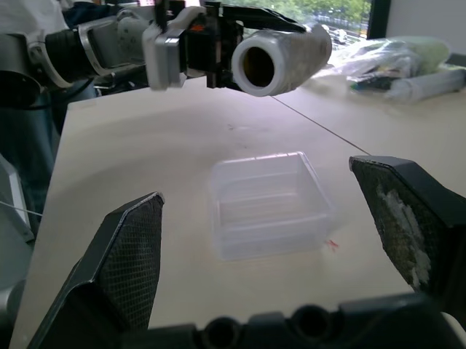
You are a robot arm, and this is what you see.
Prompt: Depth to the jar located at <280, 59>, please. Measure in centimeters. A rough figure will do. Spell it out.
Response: Twenty centimetres

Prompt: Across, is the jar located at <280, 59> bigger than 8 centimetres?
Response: No

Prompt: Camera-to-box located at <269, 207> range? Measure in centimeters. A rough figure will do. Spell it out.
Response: Twenty-nine centimetres

